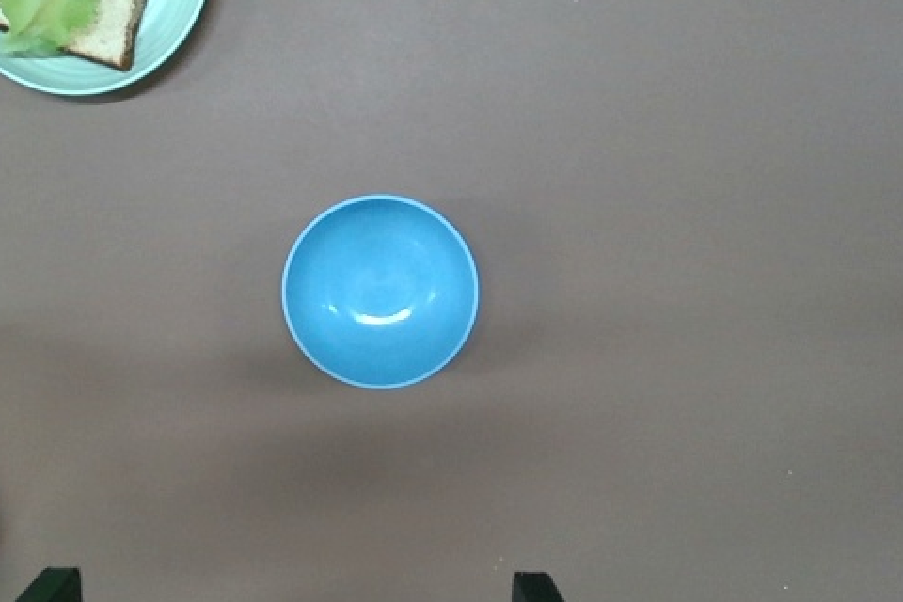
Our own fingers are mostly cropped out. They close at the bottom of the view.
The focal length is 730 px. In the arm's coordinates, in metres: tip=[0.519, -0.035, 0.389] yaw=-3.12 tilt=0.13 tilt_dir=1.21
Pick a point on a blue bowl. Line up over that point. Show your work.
Blue bowl: at (380, 277)
Going straight down, the gripper lands at: (357, 288)
Offset right in the image ≈ 0.016 m
Offset up in the image ≈ 0.008 m
Image right, in the arm's axes = (cos(yaw), sin(yaw)) = (cos(-3.12), sin(-3.12)) = (-1.000, -0.022)
Image up, in the arm's axes = (-sin(yaw), cos(yaw)) = (0.022, -1.000)
Move = offset right · image right + offset up · image up = 0.016 · (-1.000, -0.022) + 0.008 · (0.022, -1.000) = (-0.016, -0.008) m
New position = tip + move = (0.519, -0.035) + (-0.016, -0.008) = (0.503, -0.043) m
Length of the move = √((-0.016)² + (-0.008)²) = 0.018 m
Lined up to begin with (within 0.02 m)? 0.018 < 0.02, so yes
